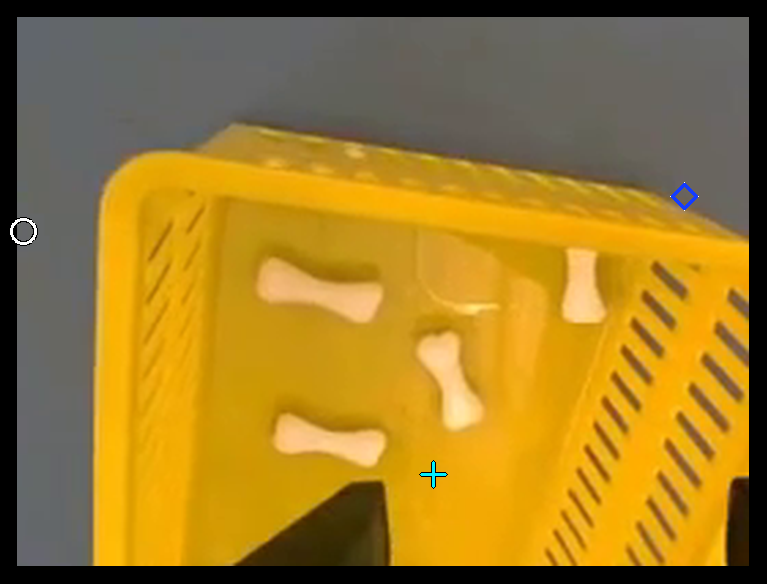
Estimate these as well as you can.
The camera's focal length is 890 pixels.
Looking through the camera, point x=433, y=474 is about 21.6 centimetres away.
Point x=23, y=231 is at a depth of 18.1 centimetres.
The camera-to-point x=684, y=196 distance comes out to 18.6 centimetres.
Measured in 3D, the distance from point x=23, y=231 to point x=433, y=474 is 10.4 centimetres.
